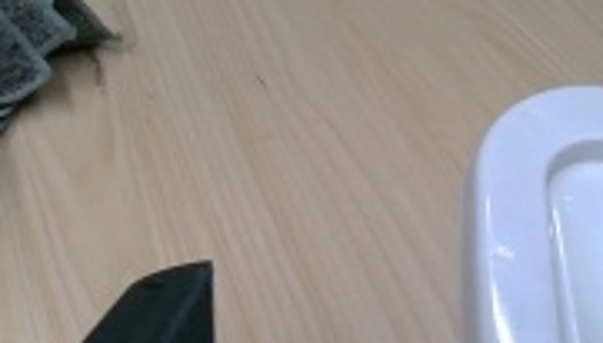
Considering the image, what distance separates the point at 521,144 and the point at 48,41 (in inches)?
11.06

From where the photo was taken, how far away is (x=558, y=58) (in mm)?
426

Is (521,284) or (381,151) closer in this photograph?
(521,284)

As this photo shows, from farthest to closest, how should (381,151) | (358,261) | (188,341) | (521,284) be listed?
(381,151), (358,261), (521,284), (188,341)

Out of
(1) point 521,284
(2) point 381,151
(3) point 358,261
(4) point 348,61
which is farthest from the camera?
(4) point 348,61

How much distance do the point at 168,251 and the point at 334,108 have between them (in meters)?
0.12

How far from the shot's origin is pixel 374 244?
0.33 m

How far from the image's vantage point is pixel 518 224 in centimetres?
15.8

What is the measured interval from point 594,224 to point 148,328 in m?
0.12

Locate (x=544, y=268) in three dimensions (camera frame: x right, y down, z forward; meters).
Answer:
(0.052, 0.021, 0.151)

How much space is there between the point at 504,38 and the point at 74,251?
0.28 metres

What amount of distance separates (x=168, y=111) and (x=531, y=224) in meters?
0.26

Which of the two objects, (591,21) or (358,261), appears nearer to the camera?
(358,261)

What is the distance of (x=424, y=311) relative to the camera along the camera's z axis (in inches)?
11.79

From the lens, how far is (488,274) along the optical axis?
150 mm

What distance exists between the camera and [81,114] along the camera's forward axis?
387mm

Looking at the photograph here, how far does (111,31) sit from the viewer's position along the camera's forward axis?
432mm

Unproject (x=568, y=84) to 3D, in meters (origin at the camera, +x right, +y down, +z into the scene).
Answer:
(0.151, -0.048, 0.409)

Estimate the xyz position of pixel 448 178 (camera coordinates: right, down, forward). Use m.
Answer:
(0.073, 0.004, 0.356)

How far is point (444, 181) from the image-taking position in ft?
1.16

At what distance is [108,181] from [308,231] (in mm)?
100

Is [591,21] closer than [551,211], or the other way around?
[551,211]

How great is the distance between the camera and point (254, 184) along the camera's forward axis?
13.85 inches
